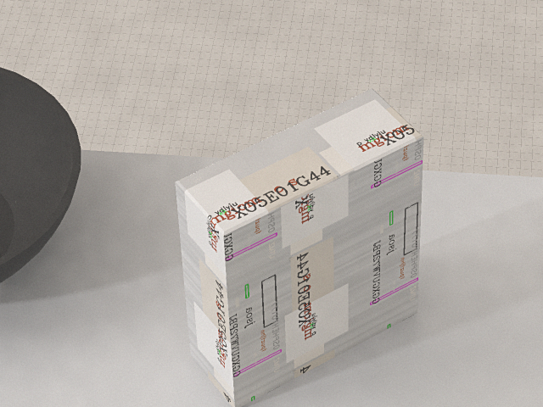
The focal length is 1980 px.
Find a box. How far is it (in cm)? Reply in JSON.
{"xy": [301, 246], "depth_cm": 63.1}
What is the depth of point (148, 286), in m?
0.708
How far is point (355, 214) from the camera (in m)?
0.637
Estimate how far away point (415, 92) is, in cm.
184.0
